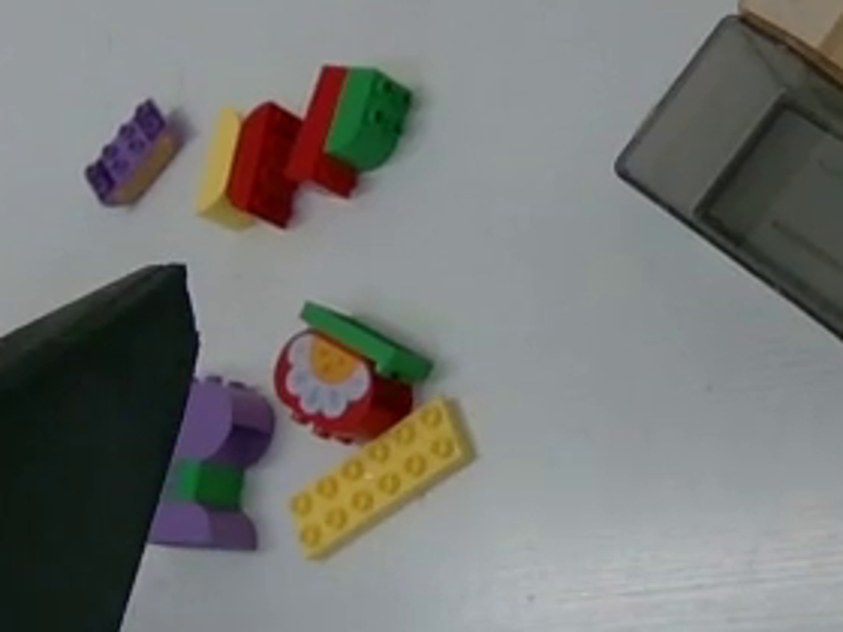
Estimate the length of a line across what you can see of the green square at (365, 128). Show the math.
Physical size ~ 5.1 cm
Opposite edges: (353, 167), (384, 73)
Size in the image = sqrt((384 - 353)**2 + (167 - 73)**2) = 99 px
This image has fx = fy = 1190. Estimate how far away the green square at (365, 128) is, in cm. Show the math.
Depth = focal length * physical size / size in the image = 1190 * 5.1 / 99 = 61.3 cm
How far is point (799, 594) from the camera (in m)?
0.443
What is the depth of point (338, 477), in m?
0.551
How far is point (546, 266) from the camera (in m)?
0.549
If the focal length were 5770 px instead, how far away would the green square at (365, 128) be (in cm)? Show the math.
Depth = focal length * physical size / size in the image = 5770 * 5.1 / 99 = 297.2 cm
